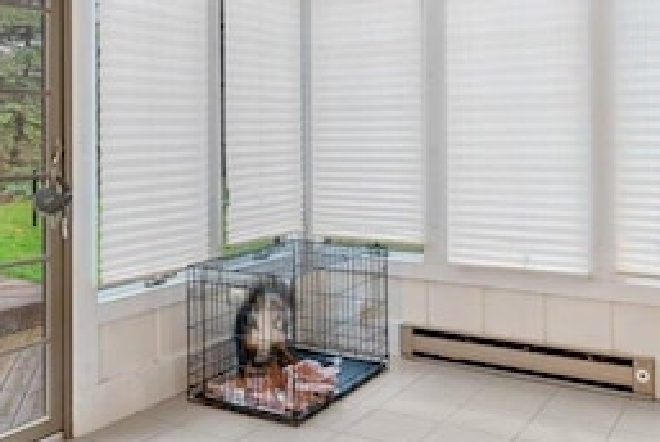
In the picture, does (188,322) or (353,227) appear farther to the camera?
(353,227)

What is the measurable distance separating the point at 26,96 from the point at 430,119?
2.16 meters

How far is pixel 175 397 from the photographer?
3.79m

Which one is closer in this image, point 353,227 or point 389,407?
point 389,407

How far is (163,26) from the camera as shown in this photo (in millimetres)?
3502

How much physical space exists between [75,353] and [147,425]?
1.54 ft

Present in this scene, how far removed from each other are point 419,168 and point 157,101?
1.52 meters

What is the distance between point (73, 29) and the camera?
3044 mm

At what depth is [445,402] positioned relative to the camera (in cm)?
378

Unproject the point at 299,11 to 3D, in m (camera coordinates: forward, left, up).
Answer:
(4.49, 0.19, 1.26)

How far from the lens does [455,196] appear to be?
4.19m

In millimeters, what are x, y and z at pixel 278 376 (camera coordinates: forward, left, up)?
(3823, 255, -714)

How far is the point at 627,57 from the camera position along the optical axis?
12.0 feet

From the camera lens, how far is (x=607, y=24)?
3687mm

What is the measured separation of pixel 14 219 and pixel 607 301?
2716mm

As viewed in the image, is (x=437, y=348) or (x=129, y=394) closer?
(x=129, y=394)

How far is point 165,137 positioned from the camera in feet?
11.8

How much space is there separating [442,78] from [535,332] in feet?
4.52

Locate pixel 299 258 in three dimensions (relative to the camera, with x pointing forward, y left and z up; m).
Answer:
(4.31, 0.18, -0.18)

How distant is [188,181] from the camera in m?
3.74

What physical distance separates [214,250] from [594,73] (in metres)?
2.06
